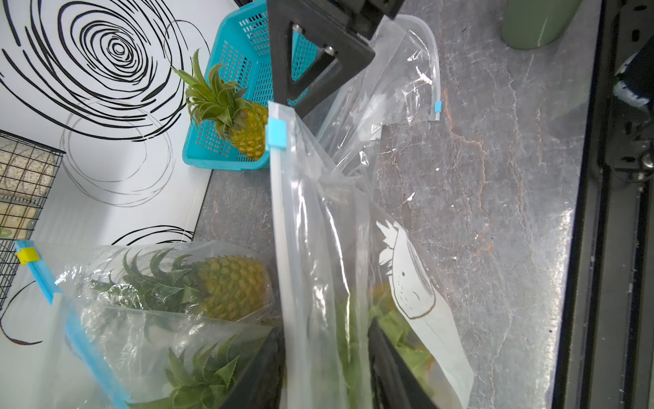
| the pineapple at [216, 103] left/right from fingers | 6.8 inches left |
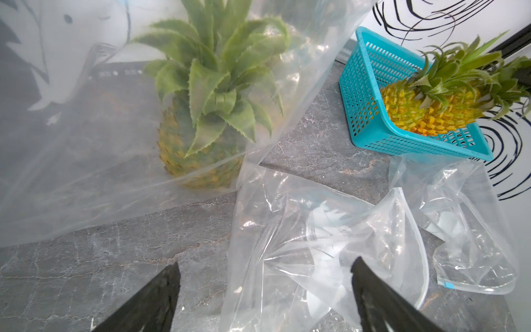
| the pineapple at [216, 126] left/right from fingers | 1.2 inches left |
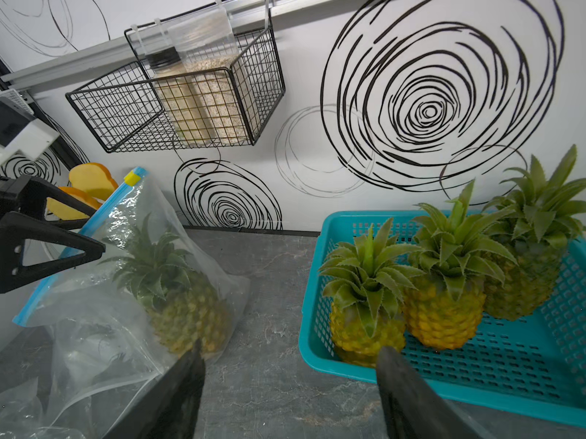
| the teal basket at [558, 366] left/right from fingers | 13.4 inches right |
